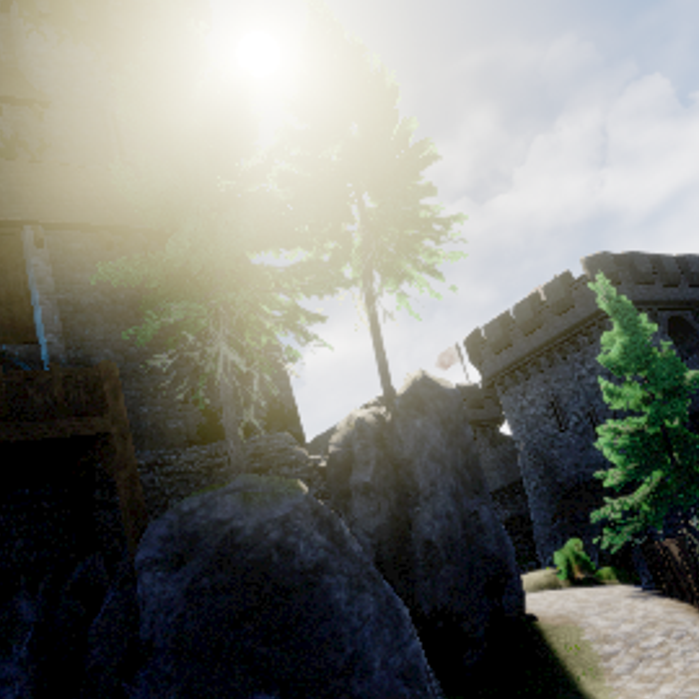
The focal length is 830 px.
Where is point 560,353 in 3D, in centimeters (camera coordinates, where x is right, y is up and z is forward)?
(1166, -21, 4557)

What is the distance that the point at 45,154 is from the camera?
24498 millimetres

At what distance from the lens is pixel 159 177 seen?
1708 centimetres

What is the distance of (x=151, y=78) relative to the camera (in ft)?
64.4

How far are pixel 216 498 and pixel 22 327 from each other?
7.24 meters

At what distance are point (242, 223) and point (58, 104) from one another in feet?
40.6

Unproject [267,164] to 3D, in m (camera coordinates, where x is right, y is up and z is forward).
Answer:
(-1.92, 4.36, 19.53)

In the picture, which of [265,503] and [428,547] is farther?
[428,547]

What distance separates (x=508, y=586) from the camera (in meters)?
21.2

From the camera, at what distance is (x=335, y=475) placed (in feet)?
66.1

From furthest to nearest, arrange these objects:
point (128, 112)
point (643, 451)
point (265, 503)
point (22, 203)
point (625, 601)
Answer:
point (643, 451)
point (625, 601)
point (22, 203)
point (128, 112)
point (265, 503)

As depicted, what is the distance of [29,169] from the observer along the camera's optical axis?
21.9m

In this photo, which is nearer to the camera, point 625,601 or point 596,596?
point 625,601

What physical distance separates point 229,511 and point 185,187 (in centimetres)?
723

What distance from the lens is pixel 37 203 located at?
66.8 ft

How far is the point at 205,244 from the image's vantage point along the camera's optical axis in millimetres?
17083

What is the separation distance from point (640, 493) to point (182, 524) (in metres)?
17.8

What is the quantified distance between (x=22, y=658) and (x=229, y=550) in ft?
13.4

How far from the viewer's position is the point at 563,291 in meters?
44.1

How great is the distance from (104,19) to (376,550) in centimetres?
2002

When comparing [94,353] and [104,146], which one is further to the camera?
[104,146]

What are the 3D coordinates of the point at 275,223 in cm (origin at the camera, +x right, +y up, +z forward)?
(-166, 283, 1865)

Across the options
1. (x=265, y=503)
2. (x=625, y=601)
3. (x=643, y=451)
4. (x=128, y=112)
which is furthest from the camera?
(x=643, y=451)
